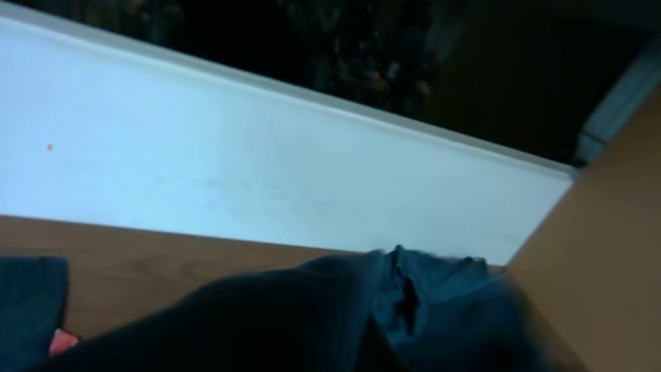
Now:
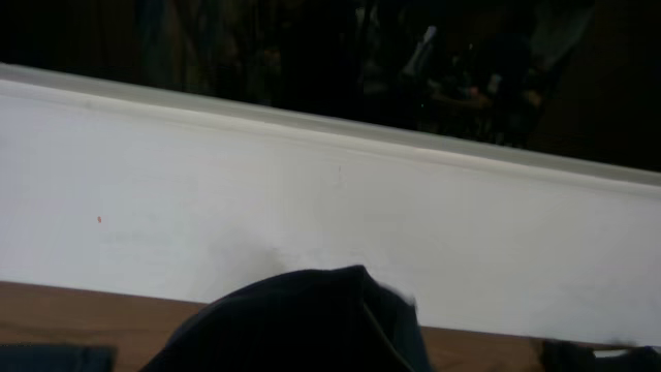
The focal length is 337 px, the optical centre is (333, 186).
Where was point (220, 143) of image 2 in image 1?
[175, 87]
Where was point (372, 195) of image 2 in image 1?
[293, 140]
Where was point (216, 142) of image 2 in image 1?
[171, 86]
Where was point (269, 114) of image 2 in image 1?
[215, 68]
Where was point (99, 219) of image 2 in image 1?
[50, 146]
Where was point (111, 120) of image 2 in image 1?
[73, 56]
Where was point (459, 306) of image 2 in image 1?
[352, 231]
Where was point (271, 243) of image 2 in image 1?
[209, 175]
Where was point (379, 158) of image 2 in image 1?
[300, 111]
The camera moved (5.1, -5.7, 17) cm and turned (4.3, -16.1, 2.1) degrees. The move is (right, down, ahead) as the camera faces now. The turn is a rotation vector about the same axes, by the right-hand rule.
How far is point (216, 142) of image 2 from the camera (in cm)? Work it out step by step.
In image 1: (171, 86)
Lens distortion: small
Without the rotation = (171, 86) rotated by (-4.3, 16.1, -2.1) degrees = (275, 124)
Parallax in x = 275 - 216 = 59 px
Pixels from centre = 275 - 333 = -58 px
Depth = (focal length × move right - pixels from centre × move ahead) / parallax = (337 × 5.1 - (-58) × 17) / 59 = (1718.7 - (-986)) / 59 = 2704.7 / 59 = 45.8 cm
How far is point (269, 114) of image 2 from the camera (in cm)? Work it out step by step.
In image 1: (215, 68)
Lens distortion: small
Without the rotation = (215, 68) rotated by (-4.3, 16.1, -2.1) degrees = (312, 104)
Parallax in x = 312 - 269 = 43 px
Pixels from centre = 312 - 333 = -21 px
Depth = (focal length × move right - pixels from centre × move ahead) / parallax = (337 × 5.1 - (-21) × 17) / 43 = (1718.7 - (-357)) / 43 = 2075.7 / 43 = 48.3 cm
